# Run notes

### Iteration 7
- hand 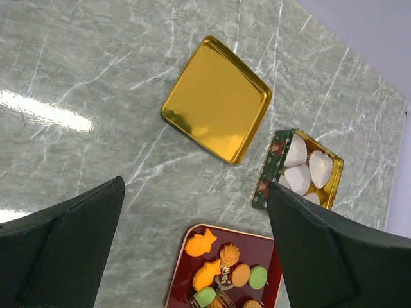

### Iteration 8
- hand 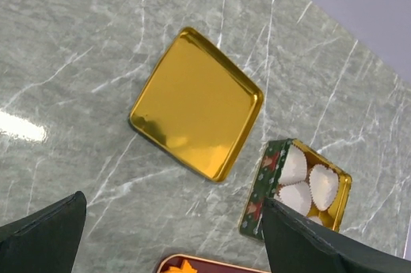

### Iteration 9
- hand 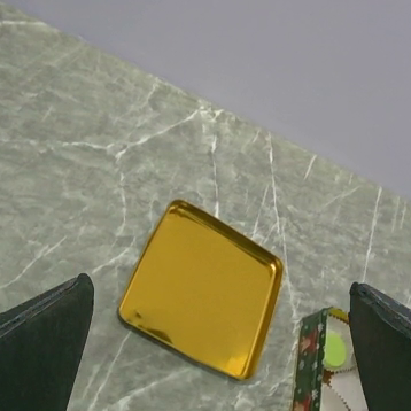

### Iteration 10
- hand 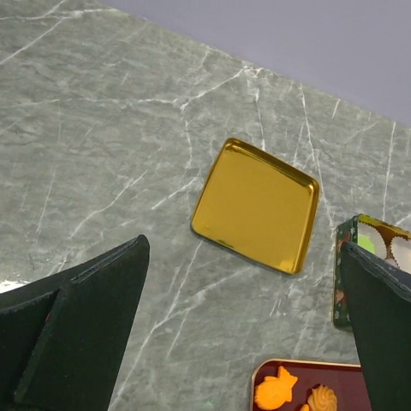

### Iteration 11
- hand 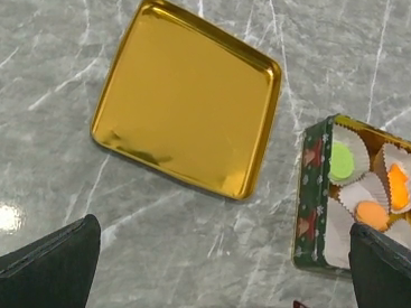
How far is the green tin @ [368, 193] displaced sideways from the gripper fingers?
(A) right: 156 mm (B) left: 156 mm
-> A
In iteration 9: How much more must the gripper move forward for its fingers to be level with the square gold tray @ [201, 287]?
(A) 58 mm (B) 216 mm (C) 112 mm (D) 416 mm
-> B
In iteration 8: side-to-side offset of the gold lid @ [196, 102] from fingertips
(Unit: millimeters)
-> right: 20 mm
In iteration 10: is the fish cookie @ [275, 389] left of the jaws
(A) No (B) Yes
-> A
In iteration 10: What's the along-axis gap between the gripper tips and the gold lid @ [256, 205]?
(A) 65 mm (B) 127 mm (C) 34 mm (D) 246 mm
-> D
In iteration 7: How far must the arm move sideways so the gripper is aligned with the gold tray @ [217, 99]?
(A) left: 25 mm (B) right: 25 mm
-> B
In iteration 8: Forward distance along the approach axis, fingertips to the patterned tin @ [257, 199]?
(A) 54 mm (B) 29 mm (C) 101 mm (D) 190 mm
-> D
